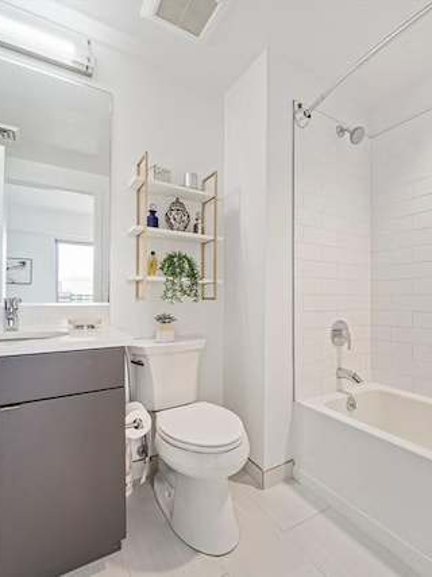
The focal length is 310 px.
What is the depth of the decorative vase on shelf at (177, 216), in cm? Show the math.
Opposite edges: (177, 197), (177, 231)
Physical span ≈ 21.7 cm
Span in pixels = 231 - 197 = 34 px
Depth = focal length · physical span / span in pixels = 310 · 21.7 / 34 = 197.9 cm
